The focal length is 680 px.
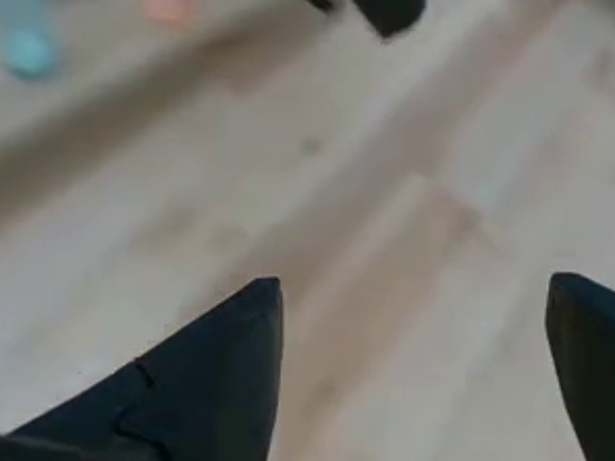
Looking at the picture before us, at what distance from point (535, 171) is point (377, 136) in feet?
0.331

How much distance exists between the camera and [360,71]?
42.7 centimetres

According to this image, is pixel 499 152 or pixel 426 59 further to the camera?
pixel 426 59

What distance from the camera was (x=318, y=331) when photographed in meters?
0.327

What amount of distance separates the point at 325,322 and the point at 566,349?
0.775 ft

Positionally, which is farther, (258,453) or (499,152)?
(499,152)

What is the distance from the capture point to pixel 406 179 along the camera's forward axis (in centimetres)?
38.6

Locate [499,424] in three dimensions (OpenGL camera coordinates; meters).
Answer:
(0.091, -0.091, -0.316)

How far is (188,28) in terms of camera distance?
35.9 cm

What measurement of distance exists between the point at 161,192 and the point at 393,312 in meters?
0.135

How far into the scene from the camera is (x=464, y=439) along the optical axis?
31.0 centimetres

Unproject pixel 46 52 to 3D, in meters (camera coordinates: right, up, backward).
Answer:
(-0.122, 0.084, -0.319)

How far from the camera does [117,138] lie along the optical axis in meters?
0.369

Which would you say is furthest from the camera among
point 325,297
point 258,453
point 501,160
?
point 501,160

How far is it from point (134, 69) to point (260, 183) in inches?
3.45

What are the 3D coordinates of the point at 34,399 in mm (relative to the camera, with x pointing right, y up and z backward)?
(-113, -70, -291)

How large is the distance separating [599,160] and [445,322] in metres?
0.169

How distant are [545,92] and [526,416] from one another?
0.758 ft

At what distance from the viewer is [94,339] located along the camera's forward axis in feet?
1.011

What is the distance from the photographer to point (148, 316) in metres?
0.318

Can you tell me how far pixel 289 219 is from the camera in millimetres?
358

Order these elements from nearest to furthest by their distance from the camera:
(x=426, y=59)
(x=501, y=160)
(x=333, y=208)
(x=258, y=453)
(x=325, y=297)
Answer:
(x=258, y=453), (x=325, y=297), (x=333, y=208), (x=501, y=160), (x=426, y=59)

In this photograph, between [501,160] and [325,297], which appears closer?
[325,297]
